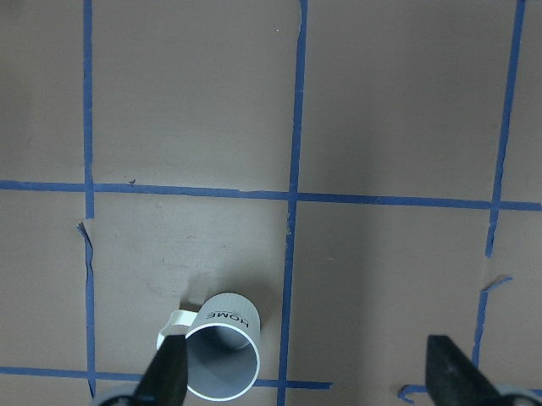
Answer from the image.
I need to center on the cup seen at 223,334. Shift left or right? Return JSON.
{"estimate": "left"}
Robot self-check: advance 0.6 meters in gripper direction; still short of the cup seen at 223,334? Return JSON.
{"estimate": false}
